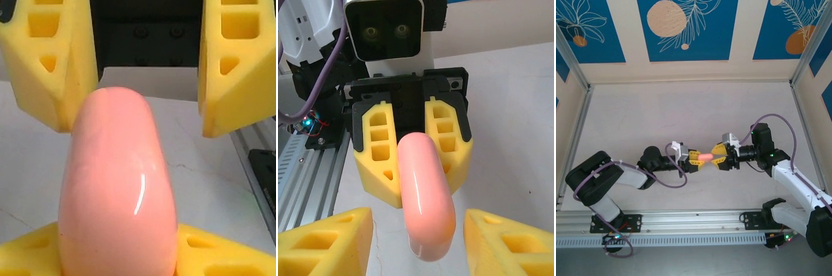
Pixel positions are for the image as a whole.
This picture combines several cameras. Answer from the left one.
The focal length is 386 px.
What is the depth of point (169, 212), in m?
0.065
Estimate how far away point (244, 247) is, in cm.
7.4
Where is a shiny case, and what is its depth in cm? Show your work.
Pixel: (118, 208)
Edge pixels: (58, 211), (175, 211)
Apparent span = 175 - 58 = 117 px
Physical span ≈ 2.0 cm
Depth = focal length · physical span / apparent span = 386 · 2.0 / 117 = 6.6 cm
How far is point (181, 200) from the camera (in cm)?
38.9
